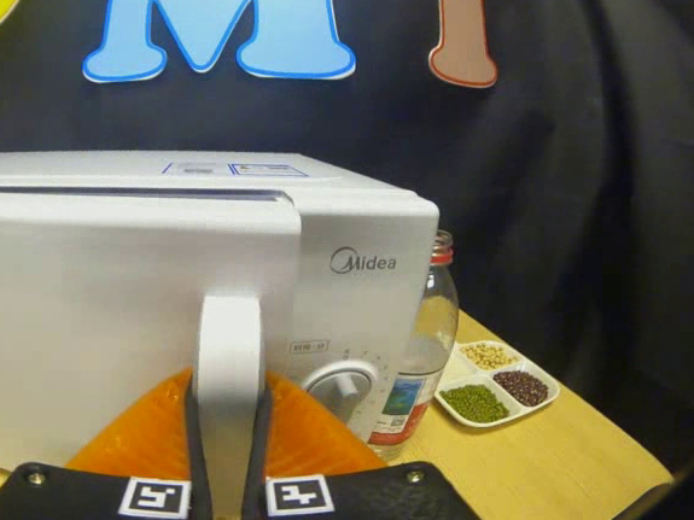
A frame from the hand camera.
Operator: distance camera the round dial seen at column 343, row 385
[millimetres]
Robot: Around 185mm.
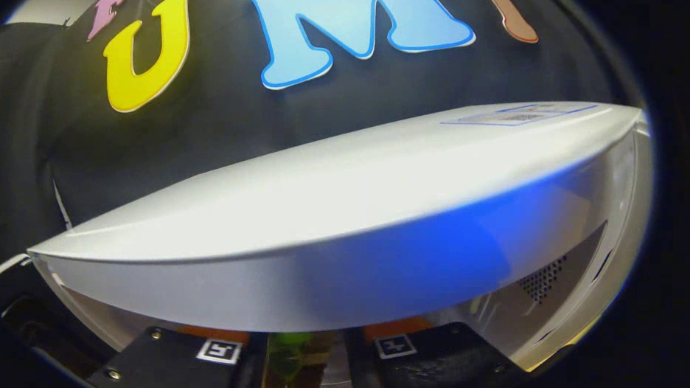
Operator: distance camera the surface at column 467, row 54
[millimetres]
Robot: Around 285mm.
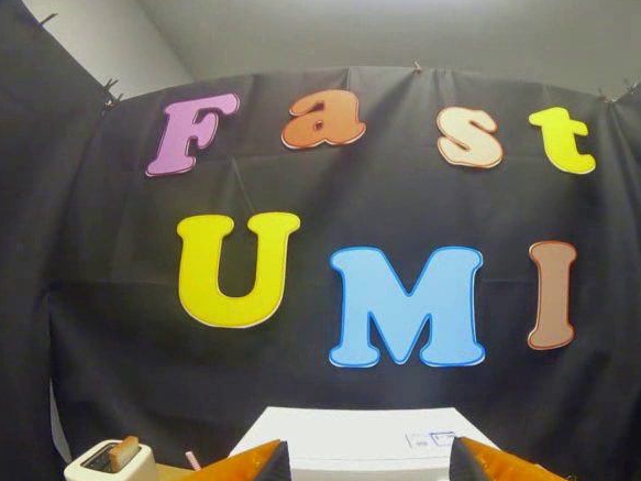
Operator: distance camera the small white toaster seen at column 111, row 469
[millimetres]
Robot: Around 421mm.
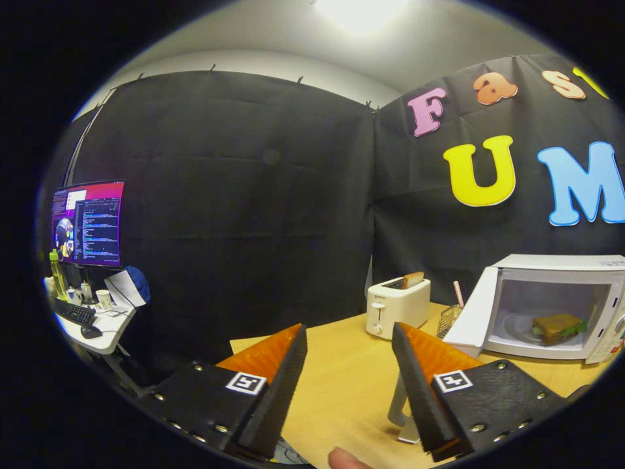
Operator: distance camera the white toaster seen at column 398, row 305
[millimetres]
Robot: Around 472mm.
